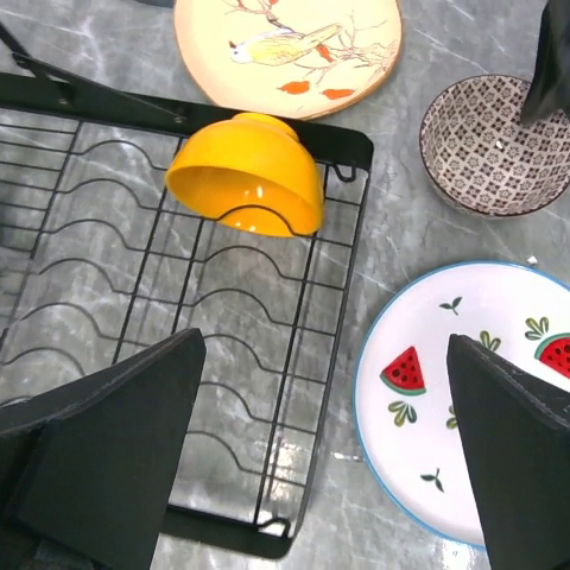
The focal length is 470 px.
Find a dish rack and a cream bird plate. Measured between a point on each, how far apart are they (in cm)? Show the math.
Dish rack: at (68, 154), depth ≈ 40.8 cm
Cream bird plate: at (285, 58), depth ≈ 41.8 cm
Difference across the image ≈ 21.1 cm
Depth difference = 41.8 − 40.8 = 1.0 cm
Distance = √(difference across the image² + depth difference²) = √(21.1² + 1.0²) = 21.1 cm
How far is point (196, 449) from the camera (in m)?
0.349
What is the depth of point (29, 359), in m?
0.366
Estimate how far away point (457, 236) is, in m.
0.387
